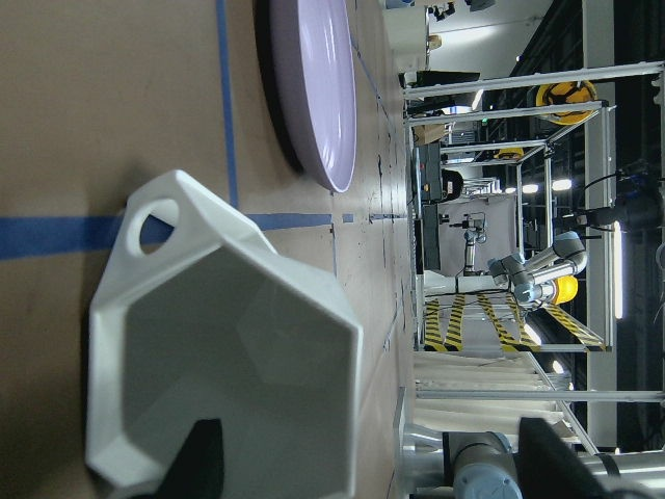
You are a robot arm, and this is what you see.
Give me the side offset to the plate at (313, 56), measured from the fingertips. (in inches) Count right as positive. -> -1.2
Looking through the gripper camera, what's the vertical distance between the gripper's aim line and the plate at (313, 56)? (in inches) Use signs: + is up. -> +7.7
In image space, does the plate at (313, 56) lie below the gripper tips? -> no
